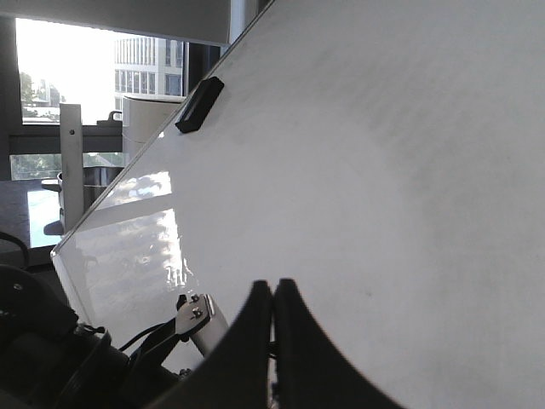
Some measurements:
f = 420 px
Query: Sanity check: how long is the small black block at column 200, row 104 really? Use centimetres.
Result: 12 cm.
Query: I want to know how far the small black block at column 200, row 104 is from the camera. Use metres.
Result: 0.76 m.
